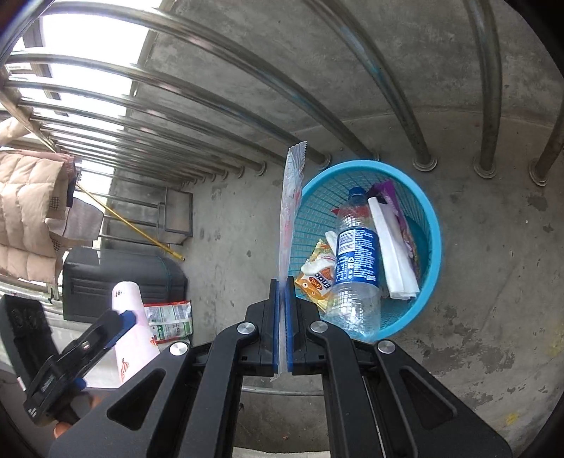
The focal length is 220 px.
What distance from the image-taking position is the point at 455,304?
0.31 meters

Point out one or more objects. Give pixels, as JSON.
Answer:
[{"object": "wrapper", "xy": [290, 218]}]

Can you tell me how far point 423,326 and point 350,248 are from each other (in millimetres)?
291

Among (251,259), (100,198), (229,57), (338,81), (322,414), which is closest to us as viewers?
(229,57)

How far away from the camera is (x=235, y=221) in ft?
3.00

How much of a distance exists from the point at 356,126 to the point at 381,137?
3.45 inches

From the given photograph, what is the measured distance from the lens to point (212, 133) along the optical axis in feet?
1.68

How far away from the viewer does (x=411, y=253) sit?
0.798 ft

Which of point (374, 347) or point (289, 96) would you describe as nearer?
point (374, 347)

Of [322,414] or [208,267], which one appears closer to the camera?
[322,414]

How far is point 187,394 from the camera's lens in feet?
0.17

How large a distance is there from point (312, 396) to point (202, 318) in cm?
74.2

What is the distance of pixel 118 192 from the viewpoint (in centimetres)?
132.6

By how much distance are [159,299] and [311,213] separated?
1.15 m

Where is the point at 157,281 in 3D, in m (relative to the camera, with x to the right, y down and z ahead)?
(-0.711, 0.281, 1.108)

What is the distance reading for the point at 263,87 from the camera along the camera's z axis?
474 mm

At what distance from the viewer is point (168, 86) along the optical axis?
0.29 meters

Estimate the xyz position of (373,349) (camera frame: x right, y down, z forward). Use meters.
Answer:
(0.034, 0.042, 0.065)
